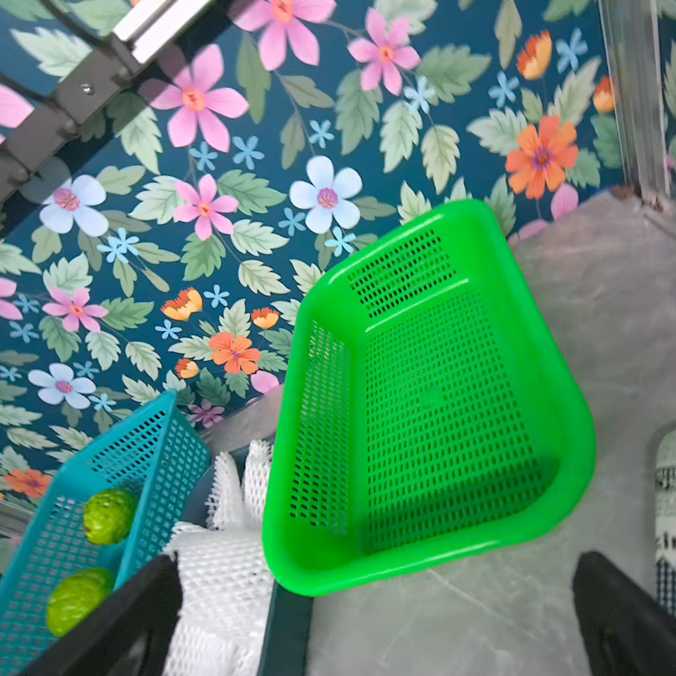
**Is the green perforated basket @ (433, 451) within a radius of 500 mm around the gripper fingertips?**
Yes.

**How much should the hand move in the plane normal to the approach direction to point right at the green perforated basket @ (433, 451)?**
Right by 64 mm, down by 177 mm.

